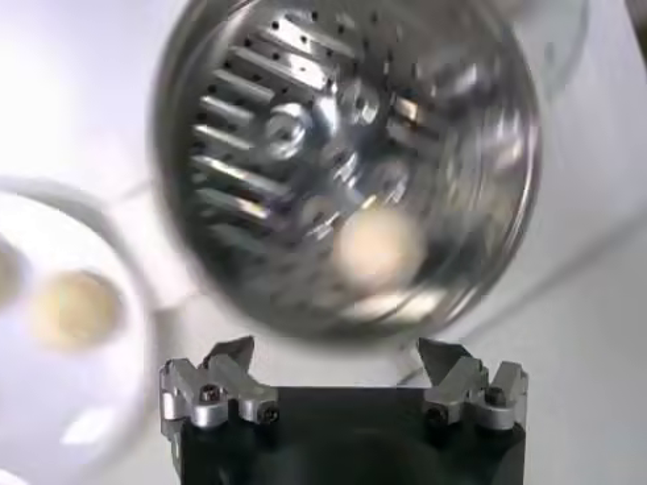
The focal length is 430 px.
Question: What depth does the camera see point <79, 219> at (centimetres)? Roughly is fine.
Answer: 45cm

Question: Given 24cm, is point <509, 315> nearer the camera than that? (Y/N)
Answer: N

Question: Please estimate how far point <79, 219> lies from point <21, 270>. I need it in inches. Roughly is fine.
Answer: 3in

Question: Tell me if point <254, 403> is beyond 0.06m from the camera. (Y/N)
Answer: Y

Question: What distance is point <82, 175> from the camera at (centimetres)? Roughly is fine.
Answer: 45cm

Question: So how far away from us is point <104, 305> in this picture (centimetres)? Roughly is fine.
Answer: 46cm

